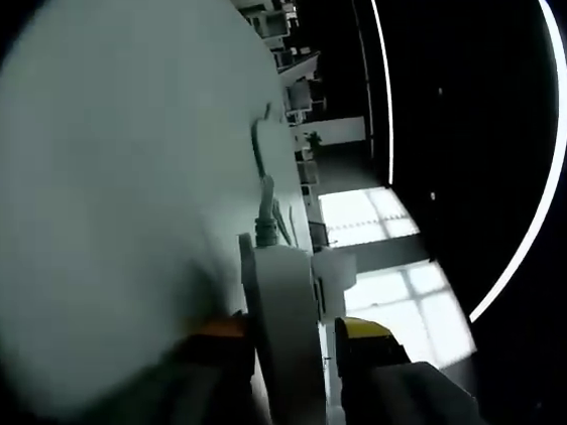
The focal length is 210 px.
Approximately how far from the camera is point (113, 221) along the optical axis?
52mm

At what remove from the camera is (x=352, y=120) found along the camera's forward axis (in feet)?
17.088

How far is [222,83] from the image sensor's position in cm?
16.2

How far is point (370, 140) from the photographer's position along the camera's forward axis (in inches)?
209.26

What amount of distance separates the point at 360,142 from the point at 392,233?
10.967 feet

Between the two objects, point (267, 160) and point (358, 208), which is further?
point (358, 208)

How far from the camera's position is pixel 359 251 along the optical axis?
3336 millimetres

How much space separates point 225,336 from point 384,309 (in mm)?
3062

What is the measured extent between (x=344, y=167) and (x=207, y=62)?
564.7 cm

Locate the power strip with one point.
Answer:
(279, 300)

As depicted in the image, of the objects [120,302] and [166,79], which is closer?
[120,302]

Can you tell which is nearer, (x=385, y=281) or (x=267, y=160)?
(x=267, y=160)

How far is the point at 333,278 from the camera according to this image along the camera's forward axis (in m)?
1.100

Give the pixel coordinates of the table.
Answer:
(106,180)

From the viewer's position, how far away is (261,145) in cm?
29.5

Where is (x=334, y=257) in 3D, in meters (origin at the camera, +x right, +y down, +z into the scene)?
(0.281, 0.248, 1.131)

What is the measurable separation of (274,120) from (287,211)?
0.229 metres

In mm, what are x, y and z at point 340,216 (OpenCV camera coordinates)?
(1164, 68, 4227)

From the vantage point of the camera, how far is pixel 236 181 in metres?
0.180
